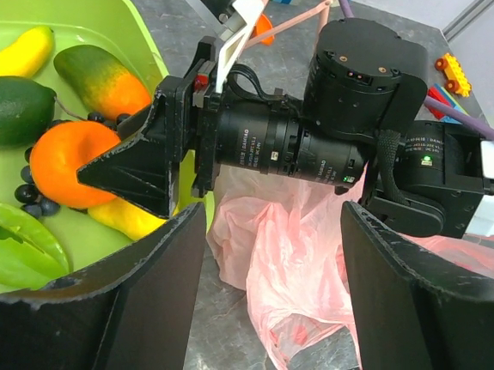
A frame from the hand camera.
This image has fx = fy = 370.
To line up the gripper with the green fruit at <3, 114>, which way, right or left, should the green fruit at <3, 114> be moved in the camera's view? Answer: Right.
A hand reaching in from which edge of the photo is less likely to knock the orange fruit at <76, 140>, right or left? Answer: Right.
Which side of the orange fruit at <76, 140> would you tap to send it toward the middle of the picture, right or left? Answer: Left.
